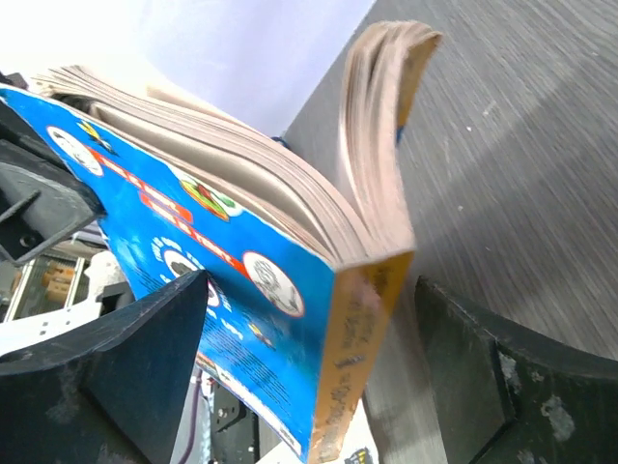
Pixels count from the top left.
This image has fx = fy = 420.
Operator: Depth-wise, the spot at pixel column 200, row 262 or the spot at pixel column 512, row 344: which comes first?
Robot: spot at pixel column 512, row 344
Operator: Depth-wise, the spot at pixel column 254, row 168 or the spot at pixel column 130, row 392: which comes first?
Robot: spot at pixel column 130, row 392
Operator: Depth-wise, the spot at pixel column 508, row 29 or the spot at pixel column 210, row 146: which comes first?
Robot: spot at pixel column 210, row 146
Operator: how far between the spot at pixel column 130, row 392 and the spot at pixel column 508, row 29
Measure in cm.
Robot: 30.0
